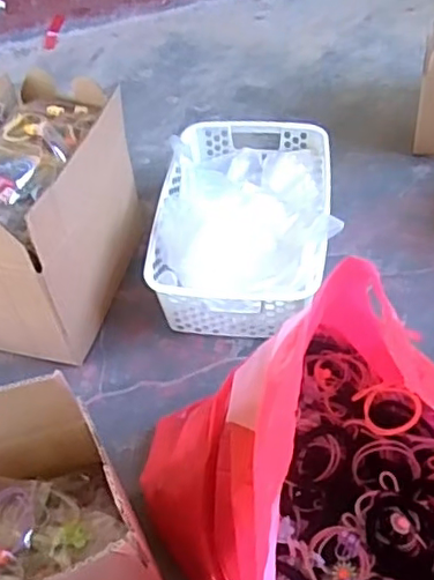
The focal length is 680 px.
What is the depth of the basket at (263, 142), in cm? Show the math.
Endpoints: (237, 120), (237, 338)
True size ≈ 26.3 cm
Size in pixels = 338 - 120 = 218 px
Depth = focal length × true size / size in pixels = 680 × 26.3 / 218 = 82.0 cm
